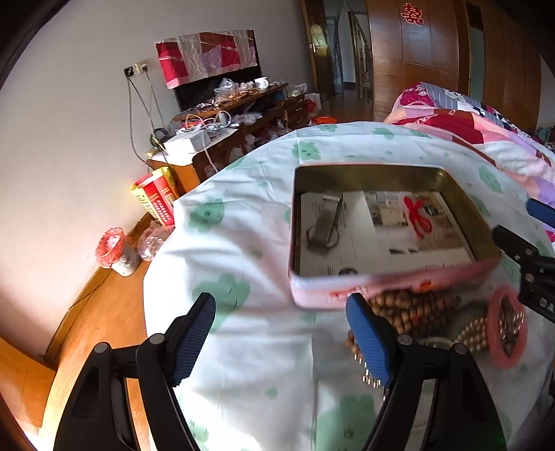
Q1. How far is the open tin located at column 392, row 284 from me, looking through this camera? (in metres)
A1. 0.13 meters

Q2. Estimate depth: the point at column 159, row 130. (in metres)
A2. 1.08 meters

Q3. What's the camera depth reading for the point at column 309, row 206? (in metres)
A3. 0.24 meters

